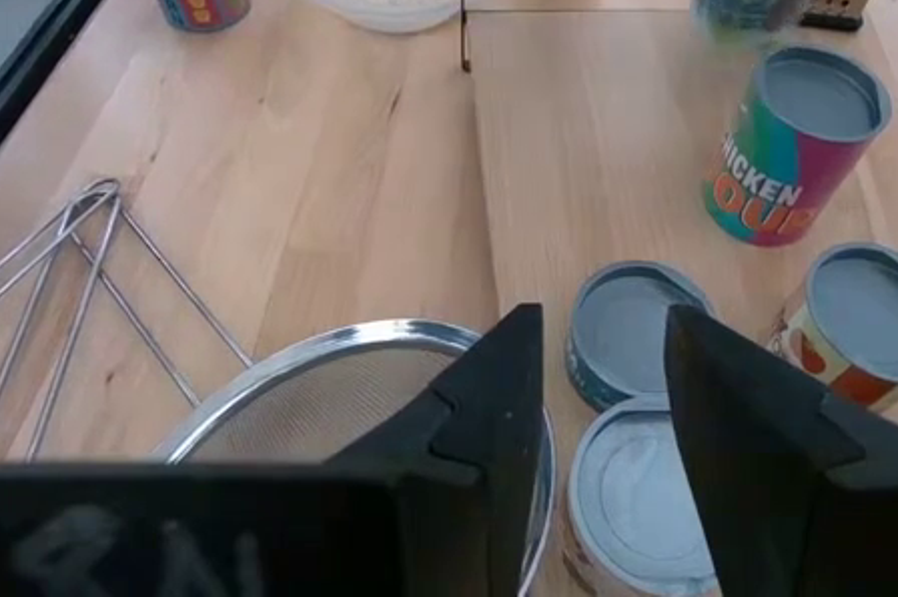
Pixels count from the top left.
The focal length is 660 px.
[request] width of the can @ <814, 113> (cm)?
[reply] 6.0 cm
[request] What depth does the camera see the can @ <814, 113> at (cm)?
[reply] Roughly 30.8 cm.
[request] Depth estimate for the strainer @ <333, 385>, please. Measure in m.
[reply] Around 0.307 m.
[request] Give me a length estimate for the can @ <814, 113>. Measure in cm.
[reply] I'd say 10.4 cm.
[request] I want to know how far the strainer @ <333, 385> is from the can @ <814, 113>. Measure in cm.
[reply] The distance is about 26.1 cm.
